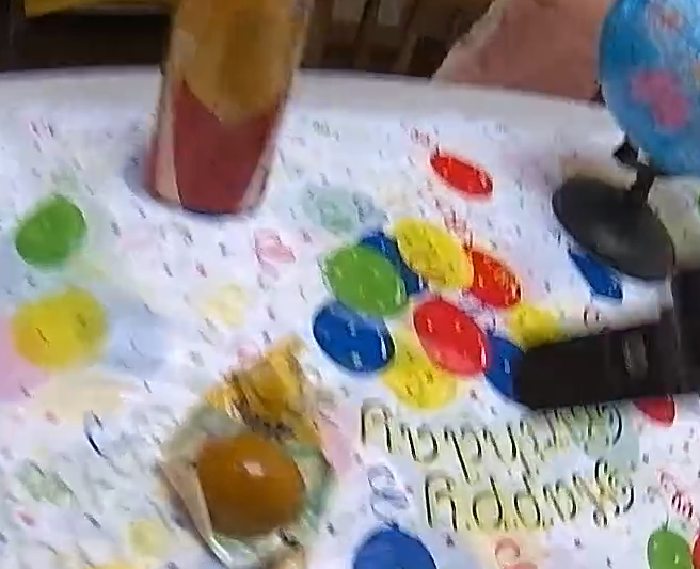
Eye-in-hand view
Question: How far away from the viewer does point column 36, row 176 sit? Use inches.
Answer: Roughly 16.2 in

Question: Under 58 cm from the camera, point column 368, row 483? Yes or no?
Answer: Yes

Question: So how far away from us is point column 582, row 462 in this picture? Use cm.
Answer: Roughly 38.2 cm

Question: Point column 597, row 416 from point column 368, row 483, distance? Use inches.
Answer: Roughly 5.8 in

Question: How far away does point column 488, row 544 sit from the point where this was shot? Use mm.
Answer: Roughly 329 mm

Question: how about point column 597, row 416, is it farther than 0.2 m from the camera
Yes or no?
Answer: Yes

